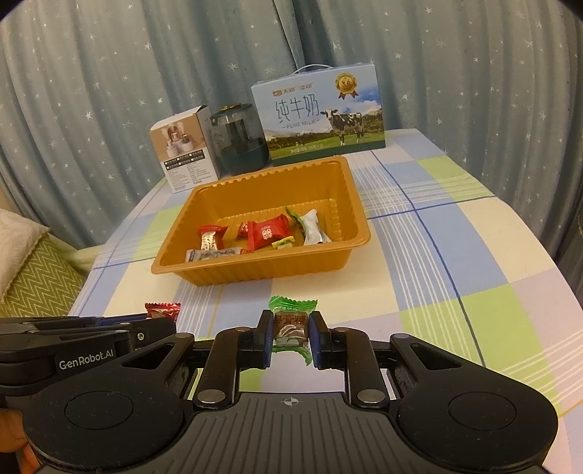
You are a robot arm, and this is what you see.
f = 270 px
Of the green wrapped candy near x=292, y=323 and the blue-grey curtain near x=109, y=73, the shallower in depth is the green wrapped candy.
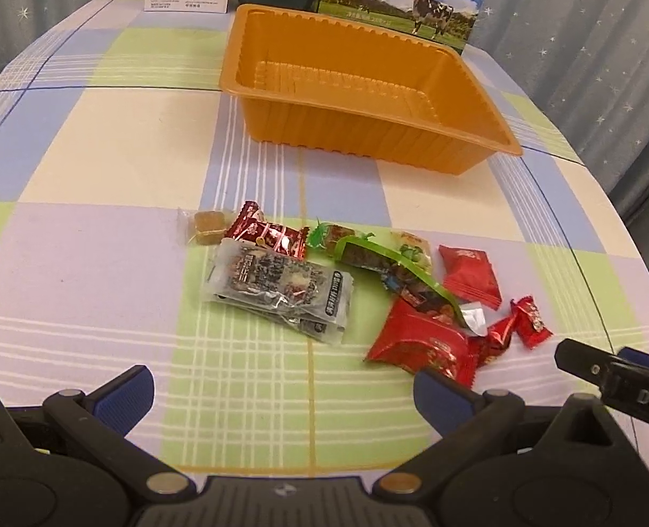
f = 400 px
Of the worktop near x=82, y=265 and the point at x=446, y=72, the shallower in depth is the worktop near x=82, y=265.
